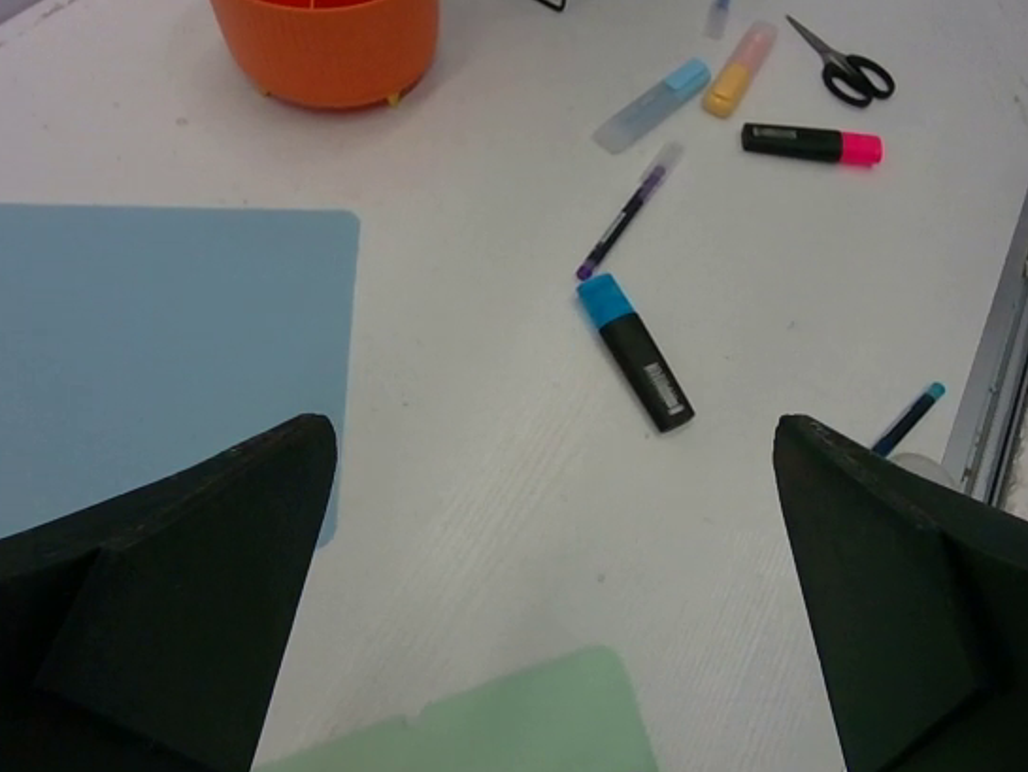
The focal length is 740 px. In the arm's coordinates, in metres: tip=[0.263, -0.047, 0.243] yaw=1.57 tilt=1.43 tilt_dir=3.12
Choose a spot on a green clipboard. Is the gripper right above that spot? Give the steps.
Green clipboard: pixel (557, 729)
Where the gripper would land: (509, 648)
Gap right in the image ≈ 0.025 m
Gap up in the image ≈ -0.036 m
Image right, in the arm's axes = (cos(yaw), sin(yaw)) = (cos(1.57), sin(1.57)) = (0.001, 1.000)
Image up, in the arm's axes = (-sin(yaw), cos(yaw)) = (-1.000, 0.001)
Move = gap right * image right + gap up * image up = 0.025 * (0.001, 1.000) + (-0.036) * (-1.000, 0.001) = (0.036, 0.025) m
Target = tip + move = (0.263, -0.047) + (0.036, 0.025) = (0.299, -0.022) m
Distance to move = sqrt(0.036^2 + 0.025^2) = 0.044 m
Lined up (within 0.02 m)? 0.044 >= 0.02, so no
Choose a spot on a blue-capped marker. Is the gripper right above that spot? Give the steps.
Blue-capped marker: pixel (627, 338)
Where the gripper would land: (509, 648)
Gap right in the image ≈ 0.061 m
Gap up in the image ≈ 0.171 m
Image right, in the arm's axes = (cos(yaw), sin(yaw)) = (cos(1.57), sin(1.57)) = (0.001, 1.000)
Image up, in the arm's axes = (-sin(yaw), cos(yaw)) = (-1.000, 0.001)
Move = gap right * image right + gap up * image up = 0.061 * (0.001, 1.000) + 0.171 * (-1.000, 0.001) = (-0.171, 0.061) m
Target = tip + move = (0.263, -0.047) + (-0.171, 0.061) = (0.092, 0.014) m
Distance to move = sqrt((-0.171)^2 + 0.061^2) = 0.182 m
Lined up (within 0.02 m)? 0.182 >= 0.02, so no
